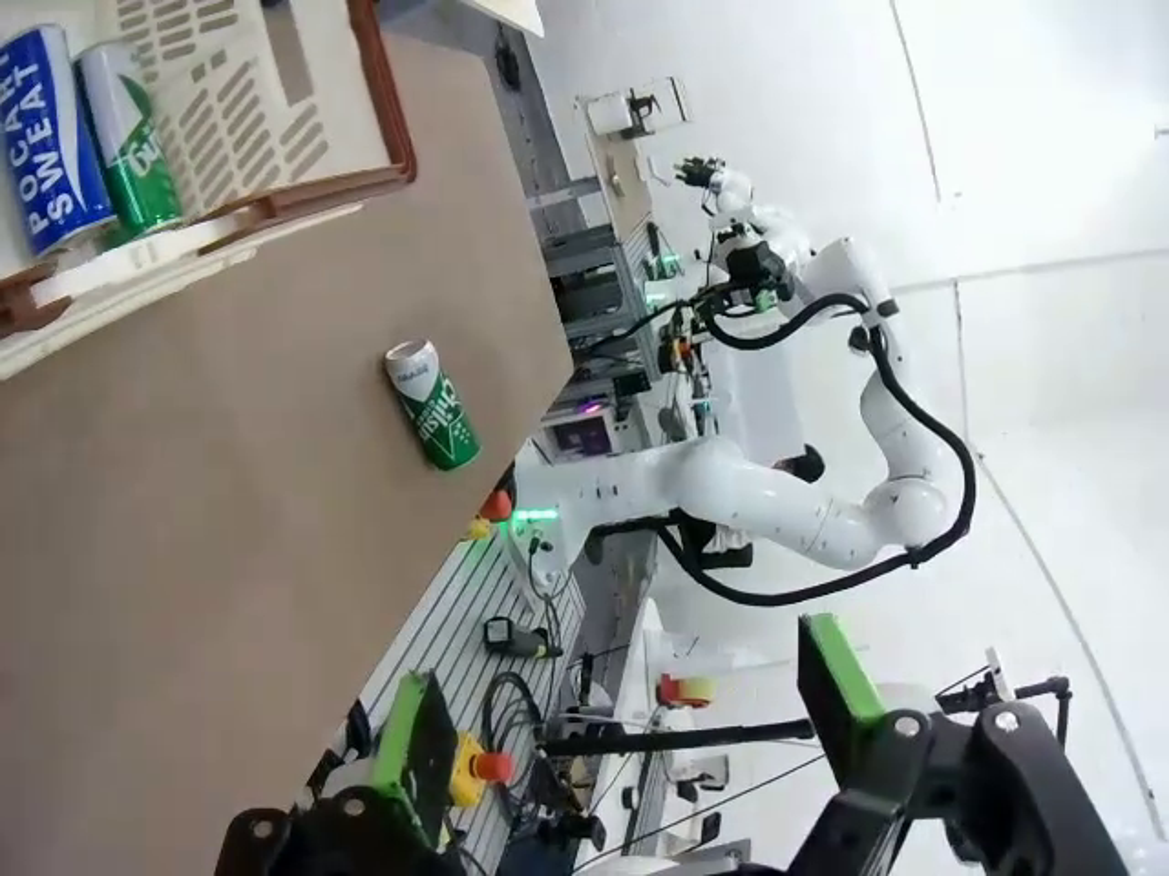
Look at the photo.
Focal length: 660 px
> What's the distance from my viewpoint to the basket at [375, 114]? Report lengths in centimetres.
Around 29.3 cm
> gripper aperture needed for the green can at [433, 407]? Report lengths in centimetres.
Around 5.6 cm
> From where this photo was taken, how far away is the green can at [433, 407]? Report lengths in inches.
Around 25.1 in
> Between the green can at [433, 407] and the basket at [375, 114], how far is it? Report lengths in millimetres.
Around 369 mm
